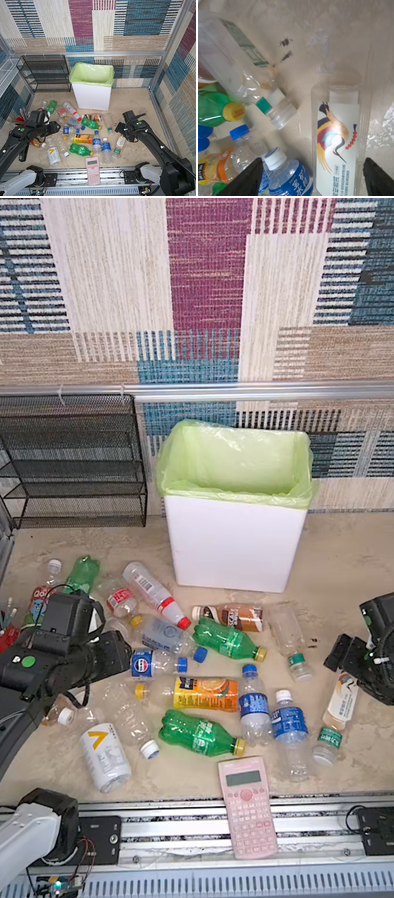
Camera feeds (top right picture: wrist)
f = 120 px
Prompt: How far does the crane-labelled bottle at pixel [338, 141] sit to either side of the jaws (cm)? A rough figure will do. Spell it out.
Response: right: three centimetres

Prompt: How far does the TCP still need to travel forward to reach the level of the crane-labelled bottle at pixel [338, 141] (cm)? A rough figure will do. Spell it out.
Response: three centimetres

